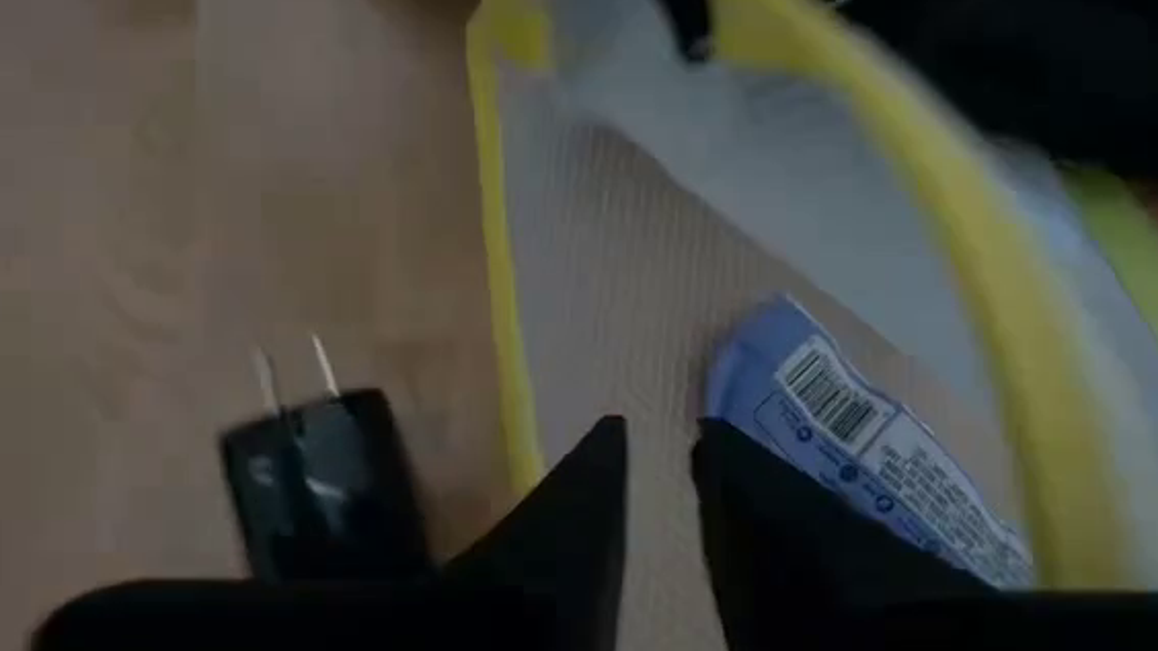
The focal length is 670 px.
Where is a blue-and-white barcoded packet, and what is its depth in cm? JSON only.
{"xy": [787, 391], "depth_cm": 17.7}
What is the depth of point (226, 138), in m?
0.168
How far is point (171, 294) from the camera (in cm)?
15.5
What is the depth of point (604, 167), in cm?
18.6
